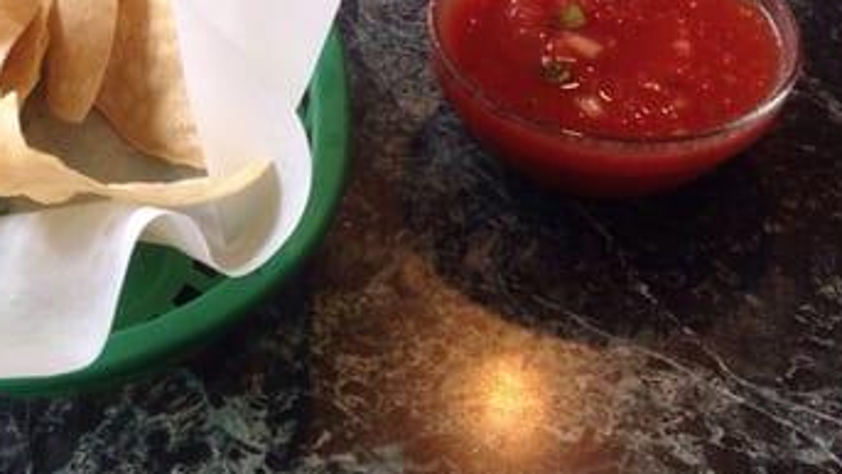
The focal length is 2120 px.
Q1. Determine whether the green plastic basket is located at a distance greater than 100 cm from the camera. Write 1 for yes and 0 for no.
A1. 0

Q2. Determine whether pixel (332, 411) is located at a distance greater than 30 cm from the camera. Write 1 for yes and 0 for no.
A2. 1

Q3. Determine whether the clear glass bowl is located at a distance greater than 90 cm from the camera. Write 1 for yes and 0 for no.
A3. 0

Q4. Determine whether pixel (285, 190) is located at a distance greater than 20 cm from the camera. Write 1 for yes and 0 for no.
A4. 1

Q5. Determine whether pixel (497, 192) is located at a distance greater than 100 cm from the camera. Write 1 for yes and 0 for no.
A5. 0

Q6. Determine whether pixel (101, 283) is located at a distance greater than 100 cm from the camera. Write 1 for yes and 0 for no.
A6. 0

